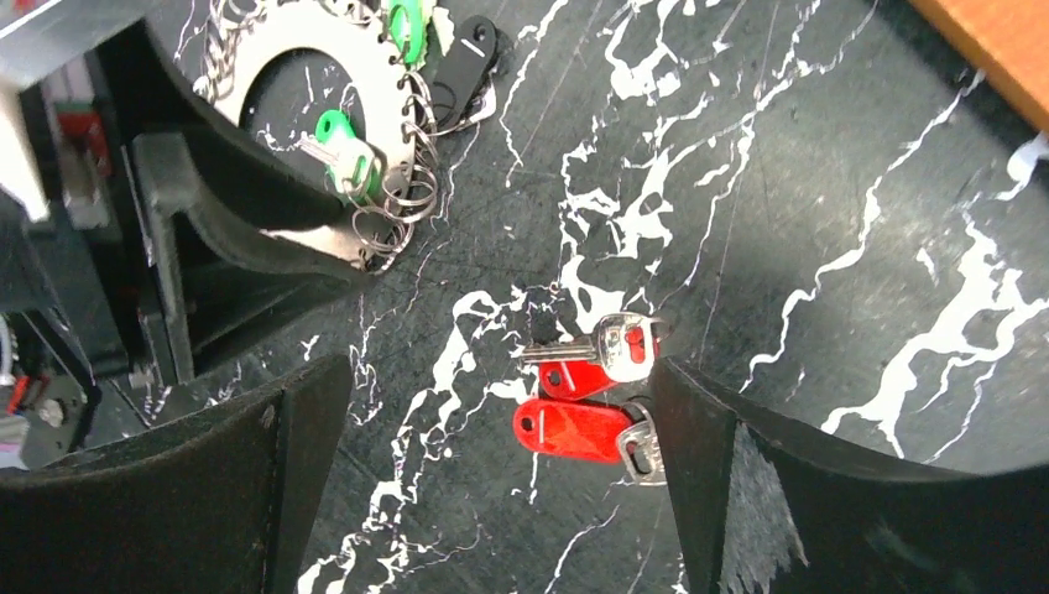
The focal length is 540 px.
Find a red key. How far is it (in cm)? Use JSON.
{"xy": [569, 430], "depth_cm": 20.8}
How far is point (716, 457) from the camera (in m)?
0.099
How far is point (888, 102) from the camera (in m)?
0.161
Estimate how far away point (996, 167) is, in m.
0.152
